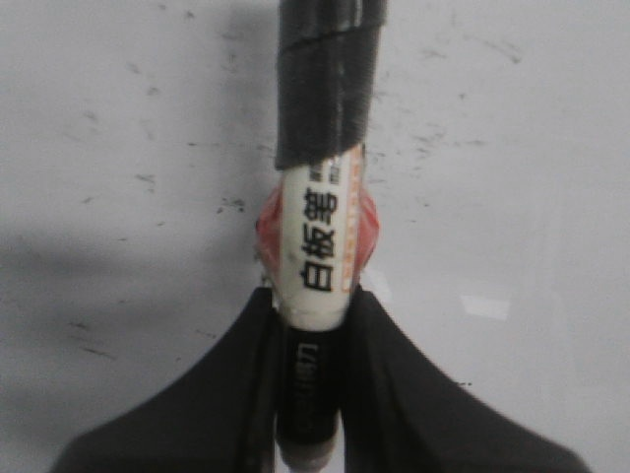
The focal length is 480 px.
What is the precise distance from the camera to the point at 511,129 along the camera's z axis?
0.455 feet

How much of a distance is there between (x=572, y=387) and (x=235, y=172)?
15.1 cm

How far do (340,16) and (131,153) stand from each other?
86 mm

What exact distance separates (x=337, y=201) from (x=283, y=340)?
3.3 centimetres

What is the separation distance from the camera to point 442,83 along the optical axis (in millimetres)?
133

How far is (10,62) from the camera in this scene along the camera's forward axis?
134mm

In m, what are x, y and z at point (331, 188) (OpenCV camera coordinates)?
(0.003, -0.005, 0.095)

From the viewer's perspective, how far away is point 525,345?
0.177 m

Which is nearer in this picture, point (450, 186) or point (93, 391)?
point (450, 186)

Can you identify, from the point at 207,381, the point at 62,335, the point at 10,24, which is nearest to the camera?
the point at 207,381

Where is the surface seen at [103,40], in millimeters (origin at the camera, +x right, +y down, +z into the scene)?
(-57, -46, 130)

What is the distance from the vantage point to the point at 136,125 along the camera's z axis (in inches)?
5.51

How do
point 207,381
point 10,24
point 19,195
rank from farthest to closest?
point 19,195, point 10,24, point 207,381

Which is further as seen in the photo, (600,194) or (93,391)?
(93,391)

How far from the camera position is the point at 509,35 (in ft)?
0.418

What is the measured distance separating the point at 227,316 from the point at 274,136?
0.069m

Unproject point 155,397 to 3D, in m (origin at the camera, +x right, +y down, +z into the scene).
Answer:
(-0.023, 0.027, 0.071)

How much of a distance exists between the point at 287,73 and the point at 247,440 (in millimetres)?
61

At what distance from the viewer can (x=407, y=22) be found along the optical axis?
0.126 m

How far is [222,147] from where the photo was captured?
0.142 m

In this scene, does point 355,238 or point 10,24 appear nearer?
point 355,238

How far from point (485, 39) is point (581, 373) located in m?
0.131

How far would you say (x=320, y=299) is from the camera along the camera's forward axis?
10.1cm
